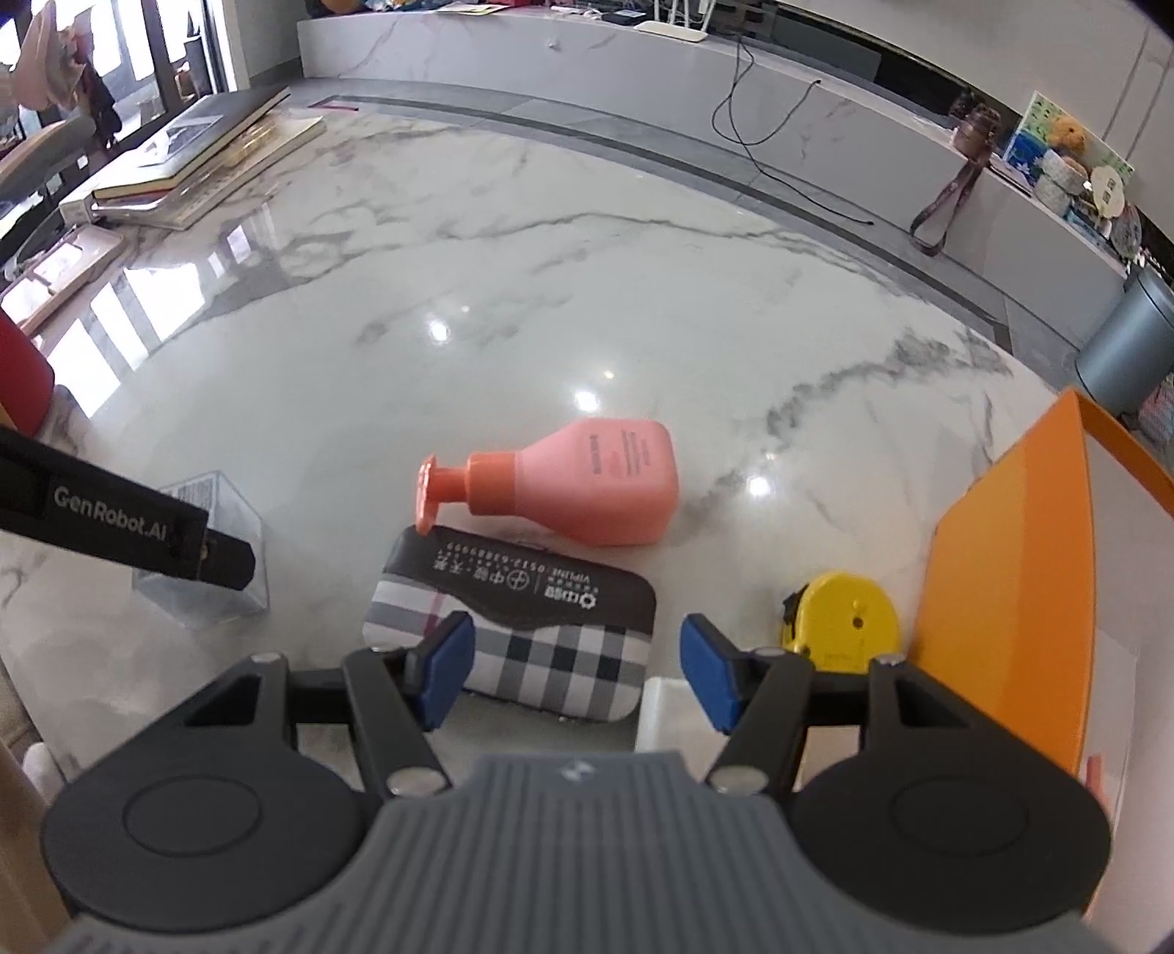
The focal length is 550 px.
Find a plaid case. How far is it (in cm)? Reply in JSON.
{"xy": [513, 638], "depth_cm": 19.2}
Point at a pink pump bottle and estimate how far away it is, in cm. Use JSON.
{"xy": [587, 483], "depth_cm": 20.6}
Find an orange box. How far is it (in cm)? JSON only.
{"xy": [1006, 587], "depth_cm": 16.0}
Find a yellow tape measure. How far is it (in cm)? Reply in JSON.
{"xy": [843, 616], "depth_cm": 20.7}
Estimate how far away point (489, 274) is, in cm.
32.9
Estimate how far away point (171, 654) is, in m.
0.192
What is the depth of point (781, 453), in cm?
27.3
